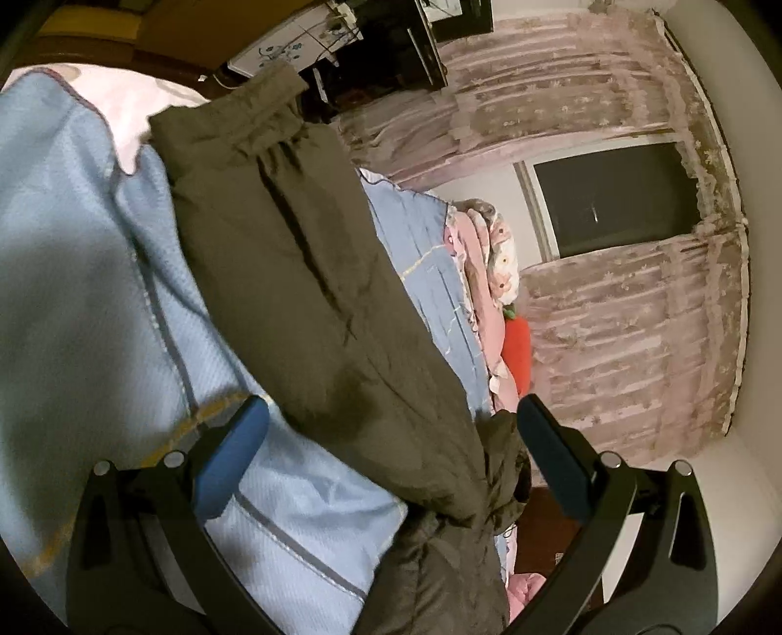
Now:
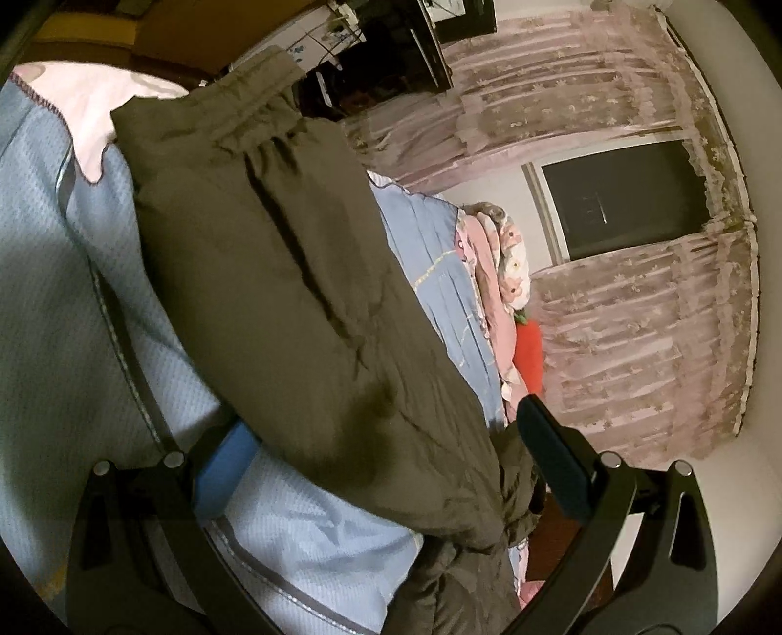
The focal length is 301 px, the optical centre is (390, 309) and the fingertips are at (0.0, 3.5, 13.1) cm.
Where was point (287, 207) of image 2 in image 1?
[292, 201]
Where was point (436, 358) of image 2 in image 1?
[419, 340]
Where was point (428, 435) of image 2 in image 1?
[410, 405]
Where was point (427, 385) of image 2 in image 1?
[410, 362]
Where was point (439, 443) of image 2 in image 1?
[419, 414]
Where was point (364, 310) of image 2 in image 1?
[353, 289]
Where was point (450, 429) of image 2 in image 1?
[431, 404]
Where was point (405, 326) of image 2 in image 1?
[391, 308]
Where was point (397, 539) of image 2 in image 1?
[383, 506]
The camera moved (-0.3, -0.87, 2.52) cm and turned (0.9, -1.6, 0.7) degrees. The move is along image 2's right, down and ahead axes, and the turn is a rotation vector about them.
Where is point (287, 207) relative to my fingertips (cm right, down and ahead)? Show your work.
In image 1: (292, 201)
Lens distortion: small
Corrected for the turn = (292, 201) rotated by (-0.9, 1.6, -0.7) degrees = (300, 208)
Shift in x = 300 − 287 = 13 px
Pixels from centre = 300 − 390 = -90 px
Depth = (focal length × move right − pixels from centre × move ahead) ÷ shift = (301 × (-0.3) − (-90) × 2.52) ÷ 13 = (-90.3 − (-226.8)) ÷ 13 = 136.5 ÷ 13 = 10.5 cm
Right of the camera ≈ -3.9 cm
Down from the camera ≈ -3.9 cm
Offset = (right, down, depth) − fingertips = (-3.9, -3.9, 10.5) − (0.0, 3.5, 13.1) = (-3.9, -7.4, -2.6) cm
Between the fingers? no
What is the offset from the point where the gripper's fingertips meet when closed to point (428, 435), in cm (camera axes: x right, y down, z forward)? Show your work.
In image 1: (410, 405)
Lens distortion: too large to triangulate
Depth by eye ≈ 17.3 cm
Right of the camera ≈ 2.3 cm
Down from the camera ≈ 7.8 cm
Offset = (right, down, depth) − fingertips = (2.3, 7.8, 17.3) − (0.0, 3.5, 13.1) = (2.3, 4.3, 4.2) cm
Between the fingers? no
